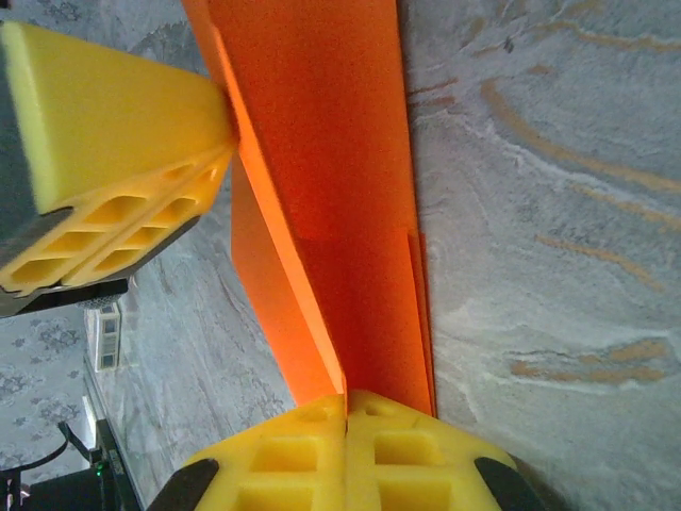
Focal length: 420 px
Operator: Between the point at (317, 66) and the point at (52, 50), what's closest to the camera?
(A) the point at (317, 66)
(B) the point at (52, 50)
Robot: (B) the point at (52, 50)
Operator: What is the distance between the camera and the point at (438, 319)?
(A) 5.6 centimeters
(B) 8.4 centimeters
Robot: (B) 8.4 centimeters
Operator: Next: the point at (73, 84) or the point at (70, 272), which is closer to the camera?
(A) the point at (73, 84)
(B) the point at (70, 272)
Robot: (A) the point at (73, 84)
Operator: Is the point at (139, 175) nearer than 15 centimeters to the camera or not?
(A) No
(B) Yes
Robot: (B) Yes
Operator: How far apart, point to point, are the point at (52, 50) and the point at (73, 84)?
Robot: 0.6 centimeters
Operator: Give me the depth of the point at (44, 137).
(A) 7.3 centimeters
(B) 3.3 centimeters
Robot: (A) 7.3 centimeters
